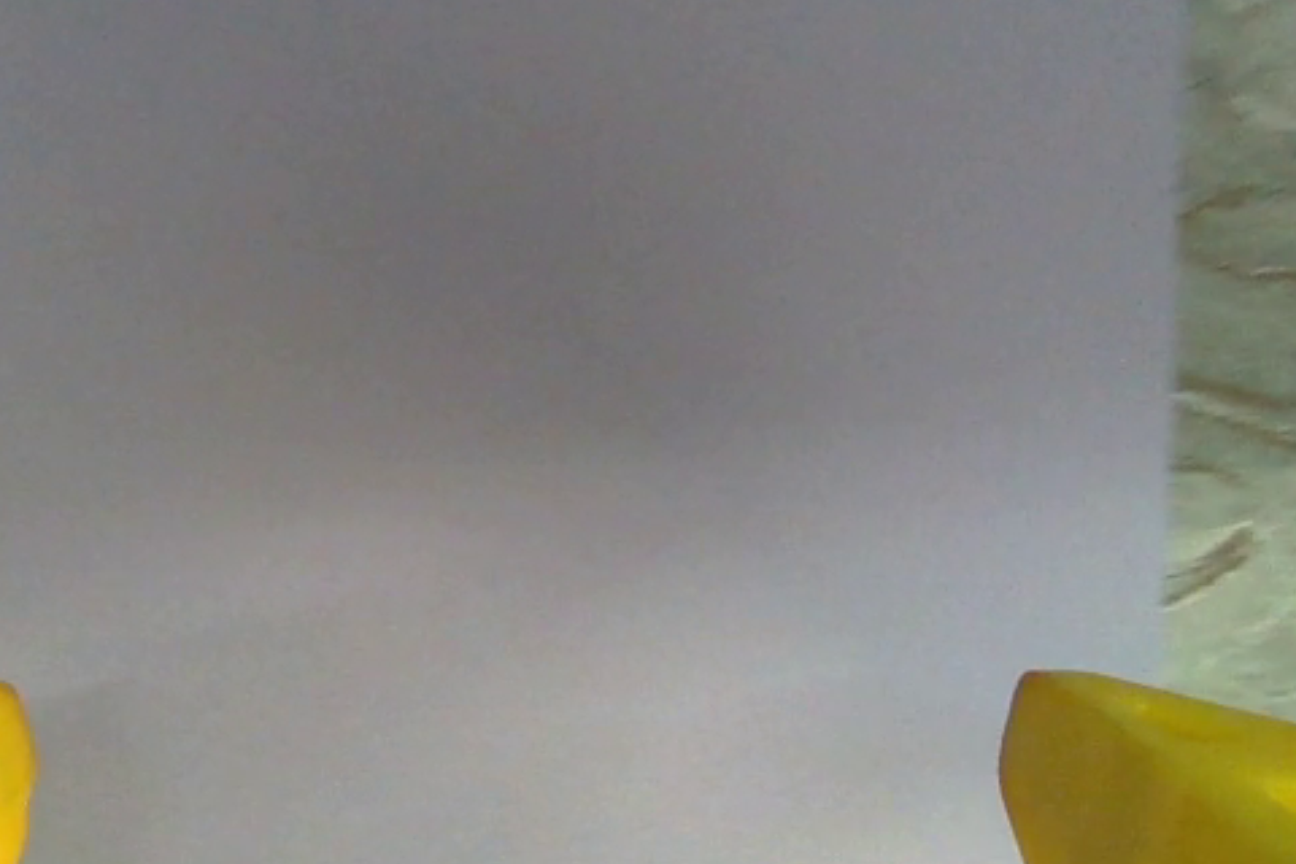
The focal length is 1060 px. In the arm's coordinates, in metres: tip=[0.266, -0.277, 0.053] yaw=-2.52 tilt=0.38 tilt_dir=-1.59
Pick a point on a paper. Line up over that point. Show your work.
Paper: pixel (503, 376)
Where the gripper would land: (439, 580)
Offset right in the image ~ 0.008 m
Offset up in the image ~ 0.025 m
Image right, in the arm's axes = (cos(yaw), sin(yaw)) = (cos(-2.52), sin(-2.52)) = (-0.813, -0.582)
Image up, in the arm's axes = (-sin(yaw), cos(yaw)) = (0.582, -0.813)
Move = offset right * image right + offset up * image up = 0.008 * (-0.813, -0.582) + 0.025 * (0.582, -0.813) = (0.008, -0.025) m
Target = tip + move = (0.266, -0.277) + (0.008, -0.025) = (0.274, -0.302) m
Length of the move = sqrt(0.008**2 + (-0.025)**2) = 0.026 m
Lined up before moving (within 0.02 m)? 0.026 >= 0.02, so no
